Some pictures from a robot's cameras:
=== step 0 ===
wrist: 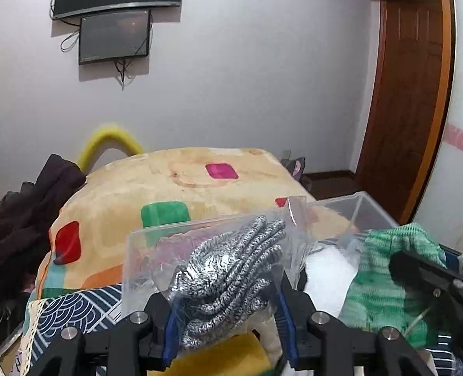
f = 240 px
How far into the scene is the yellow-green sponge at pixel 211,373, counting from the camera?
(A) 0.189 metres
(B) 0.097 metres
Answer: B
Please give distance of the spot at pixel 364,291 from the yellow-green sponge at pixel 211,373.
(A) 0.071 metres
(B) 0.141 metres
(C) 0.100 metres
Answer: C
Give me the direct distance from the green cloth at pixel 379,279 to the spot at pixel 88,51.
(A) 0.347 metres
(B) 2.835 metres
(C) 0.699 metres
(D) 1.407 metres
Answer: D
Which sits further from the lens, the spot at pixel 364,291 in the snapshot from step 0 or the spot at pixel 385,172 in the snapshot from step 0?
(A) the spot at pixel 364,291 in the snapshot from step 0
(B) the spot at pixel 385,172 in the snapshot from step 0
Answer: B
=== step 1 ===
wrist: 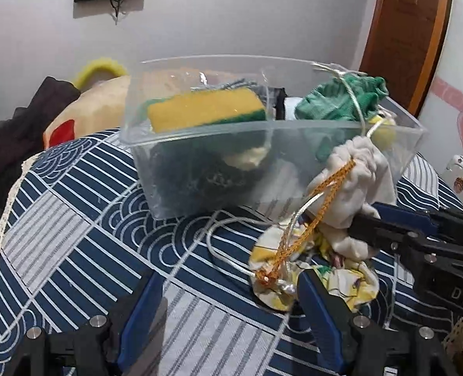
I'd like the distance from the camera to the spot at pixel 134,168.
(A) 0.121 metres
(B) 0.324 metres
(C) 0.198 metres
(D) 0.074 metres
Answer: C
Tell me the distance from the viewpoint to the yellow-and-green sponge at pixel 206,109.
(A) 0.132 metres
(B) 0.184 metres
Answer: A
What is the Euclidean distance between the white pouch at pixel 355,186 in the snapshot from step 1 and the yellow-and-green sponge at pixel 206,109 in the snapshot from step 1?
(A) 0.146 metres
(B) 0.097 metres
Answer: B
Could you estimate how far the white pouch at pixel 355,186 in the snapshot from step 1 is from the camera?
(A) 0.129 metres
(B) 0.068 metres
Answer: A
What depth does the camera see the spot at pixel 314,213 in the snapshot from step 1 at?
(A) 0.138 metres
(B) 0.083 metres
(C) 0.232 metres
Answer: A
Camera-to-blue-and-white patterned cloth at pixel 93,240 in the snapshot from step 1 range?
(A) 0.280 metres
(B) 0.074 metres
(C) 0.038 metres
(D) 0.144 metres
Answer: D
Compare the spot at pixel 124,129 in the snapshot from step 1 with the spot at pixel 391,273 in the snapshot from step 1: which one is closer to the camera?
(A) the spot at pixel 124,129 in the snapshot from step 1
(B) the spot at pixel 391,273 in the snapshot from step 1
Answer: A
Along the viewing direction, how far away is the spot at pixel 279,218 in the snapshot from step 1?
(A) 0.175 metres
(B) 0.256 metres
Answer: A
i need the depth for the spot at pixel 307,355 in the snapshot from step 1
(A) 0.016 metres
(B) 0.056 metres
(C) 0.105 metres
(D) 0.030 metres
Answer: C
